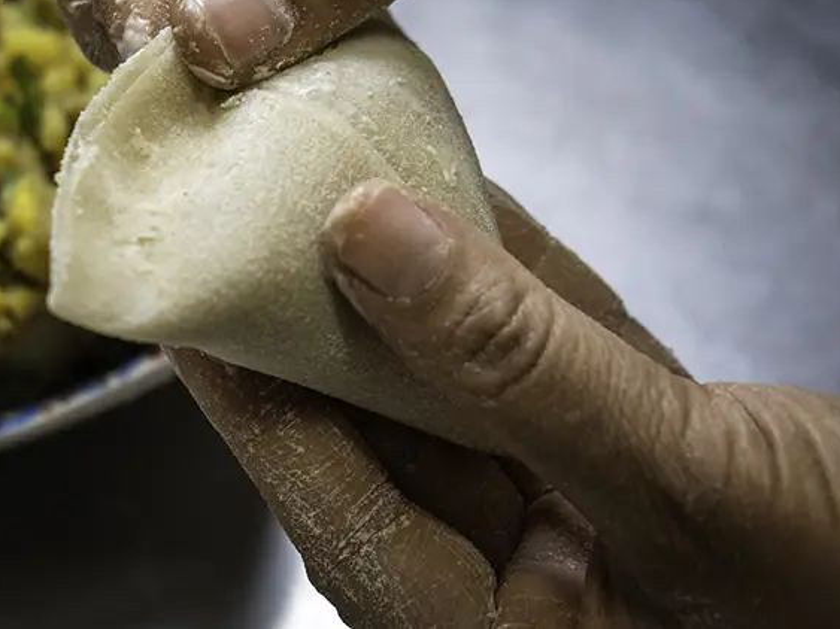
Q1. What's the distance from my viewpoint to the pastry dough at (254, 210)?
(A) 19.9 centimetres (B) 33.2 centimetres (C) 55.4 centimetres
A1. B

